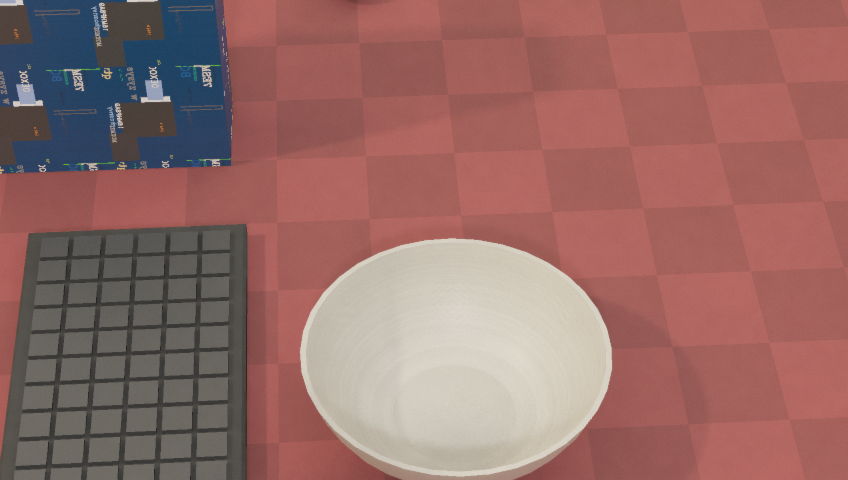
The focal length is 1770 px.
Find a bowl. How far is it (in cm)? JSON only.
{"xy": [456, 360], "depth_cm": 99.9}
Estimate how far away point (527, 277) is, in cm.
98.9
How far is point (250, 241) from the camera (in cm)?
107.0
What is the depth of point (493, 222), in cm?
108.3
